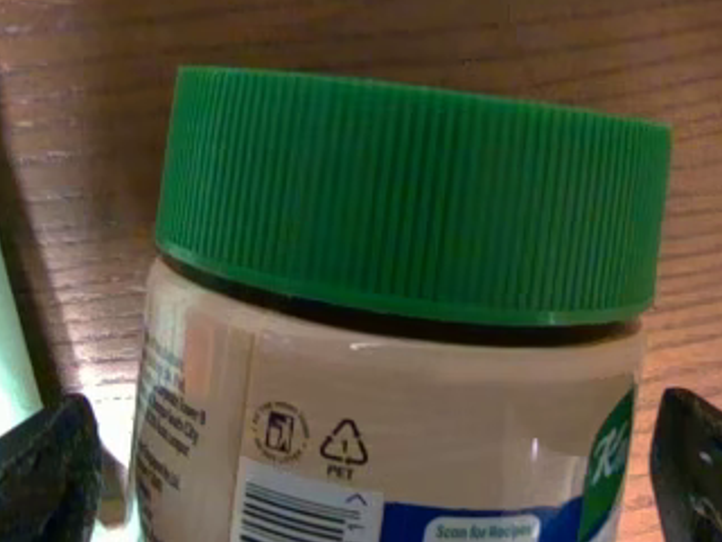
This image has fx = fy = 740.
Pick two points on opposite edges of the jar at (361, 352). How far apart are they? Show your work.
Real size ≈ 5.6 cm
Edges: (147, 327), (636, 386)
Size in the image = sqrt((636 - 147)^2 + (386 - 327)^2) = 493 px
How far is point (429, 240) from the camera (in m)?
0.07
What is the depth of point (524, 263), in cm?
7.1
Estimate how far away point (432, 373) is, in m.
0.07
